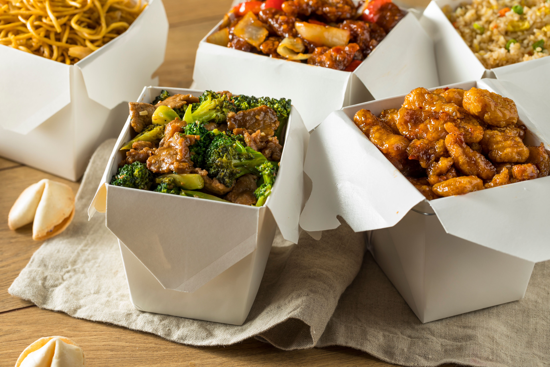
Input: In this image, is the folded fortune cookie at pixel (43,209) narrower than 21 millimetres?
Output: no
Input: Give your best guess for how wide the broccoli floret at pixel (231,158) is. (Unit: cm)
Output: 3 centimetres
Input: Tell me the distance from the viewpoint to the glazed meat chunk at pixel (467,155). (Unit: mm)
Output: 344 millimetres
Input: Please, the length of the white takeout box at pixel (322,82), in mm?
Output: 170 millimetres
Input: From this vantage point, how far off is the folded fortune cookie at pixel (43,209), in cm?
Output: 42 centimetres
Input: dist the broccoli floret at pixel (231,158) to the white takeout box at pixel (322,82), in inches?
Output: 5 inches
